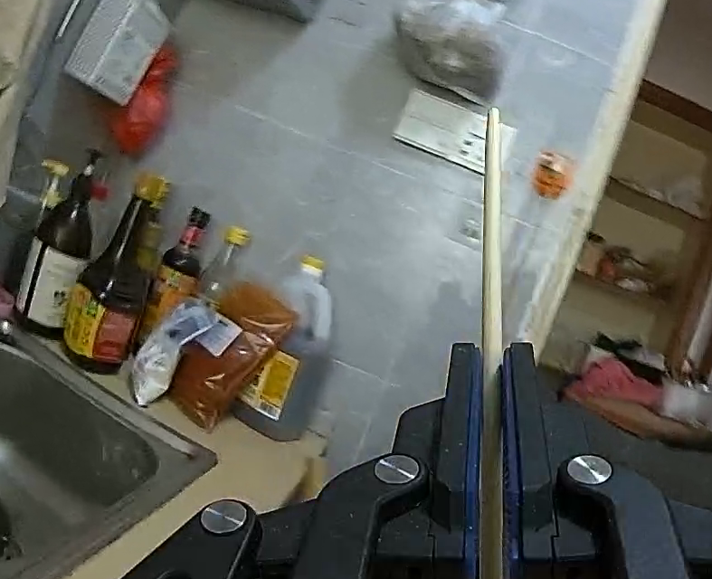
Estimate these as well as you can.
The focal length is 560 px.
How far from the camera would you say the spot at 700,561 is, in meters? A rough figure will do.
0.06 m

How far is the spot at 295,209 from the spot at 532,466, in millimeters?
781 mm

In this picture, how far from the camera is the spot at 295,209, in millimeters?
841 mm

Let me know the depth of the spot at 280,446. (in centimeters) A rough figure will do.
74 cm

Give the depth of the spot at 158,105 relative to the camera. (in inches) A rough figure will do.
32 in

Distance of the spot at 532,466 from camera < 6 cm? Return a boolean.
false

